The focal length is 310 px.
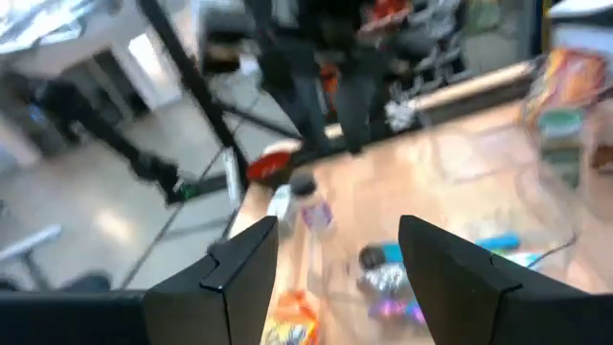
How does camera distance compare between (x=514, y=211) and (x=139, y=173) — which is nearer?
(x=514, y=211)

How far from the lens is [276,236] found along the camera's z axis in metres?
0.098

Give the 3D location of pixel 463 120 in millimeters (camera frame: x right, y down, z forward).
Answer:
(343, -120, 680)

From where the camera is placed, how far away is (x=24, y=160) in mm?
4758

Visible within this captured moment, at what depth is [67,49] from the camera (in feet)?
15.163

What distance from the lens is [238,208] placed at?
74.3 cm

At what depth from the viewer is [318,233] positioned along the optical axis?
534 mm

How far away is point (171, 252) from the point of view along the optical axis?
2320mm

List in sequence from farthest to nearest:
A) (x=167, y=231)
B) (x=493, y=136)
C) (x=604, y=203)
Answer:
1. (x=167, y=231)
2. (x=493, y=136)
3. (x=604, y=203)

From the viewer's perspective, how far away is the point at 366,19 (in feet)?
0.789

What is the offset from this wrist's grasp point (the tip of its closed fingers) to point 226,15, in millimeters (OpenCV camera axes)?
(-62, -119, 85)

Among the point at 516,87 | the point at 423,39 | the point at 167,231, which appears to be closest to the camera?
the point at 423,39

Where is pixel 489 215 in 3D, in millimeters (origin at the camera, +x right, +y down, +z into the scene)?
(262, 59, 442)

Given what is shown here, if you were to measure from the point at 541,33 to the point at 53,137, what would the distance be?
642.8cm

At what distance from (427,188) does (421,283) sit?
48.8 centimetres

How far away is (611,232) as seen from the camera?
35.5cm

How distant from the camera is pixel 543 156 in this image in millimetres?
399

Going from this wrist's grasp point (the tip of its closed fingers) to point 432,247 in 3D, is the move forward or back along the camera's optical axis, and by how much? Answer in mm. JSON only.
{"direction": "back", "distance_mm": 27}

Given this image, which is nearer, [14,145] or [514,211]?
[514,211]

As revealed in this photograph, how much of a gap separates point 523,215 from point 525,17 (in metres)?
2.465

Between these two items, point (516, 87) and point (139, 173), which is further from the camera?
point (139, 173)

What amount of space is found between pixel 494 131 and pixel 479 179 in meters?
0.154

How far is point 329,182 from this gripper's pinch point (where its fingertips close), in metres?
0.576

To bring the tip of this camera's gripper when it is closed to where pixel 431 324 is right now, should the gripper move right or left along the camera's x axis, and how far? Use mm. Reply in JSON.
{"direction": "right", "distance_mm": 23}

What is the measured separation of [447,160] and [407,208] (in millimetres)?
144

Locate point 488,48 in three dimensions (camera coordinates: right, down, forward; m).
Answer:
(1.869, -1.299, 3.155)

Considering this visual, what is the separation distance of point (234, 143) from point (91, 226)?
11.455 feet
